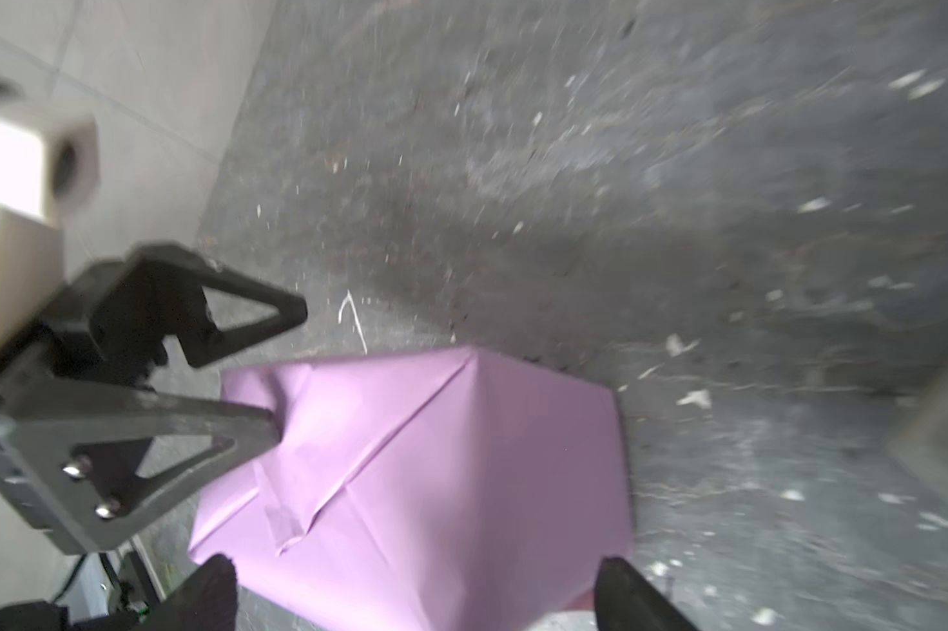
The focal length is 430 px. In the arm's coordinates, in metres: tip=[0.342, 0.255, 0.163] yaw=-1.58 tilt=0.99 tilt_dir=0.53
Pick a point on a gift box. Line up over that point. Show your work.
Gift box: at (429, 519)
Where the gripper would land: (453, 564)
Offset right in the picture ≈ -0.007 m
Offset up in the picture ≈ 0.010 m
Picture right, in the arm's axes = (cos(yaw), sin(yaw)) = (cos(-1.58), sin(-1.58)) = (-0.009, -1.000)
Picture up, in the arm's axes = (-sin(yaw), cos(yaw)) = (1.000, -0.009)
Move = offset right * picture right + offset up * picture up = -0.007 * (-0.009, -1.000) + 0.010 * (1.000, -0.009) = (0.010, 0.007) m
Goal = tip + move = (0.342, 0.255) + (0.010, 0.007) = (0.352, 0.262) m
Distance to move = sqrt(0.010^2 + 0.007^2) = 0.012 m
Lined up before the move (within 0.02 m)? 0.012 < 0.02, so yes
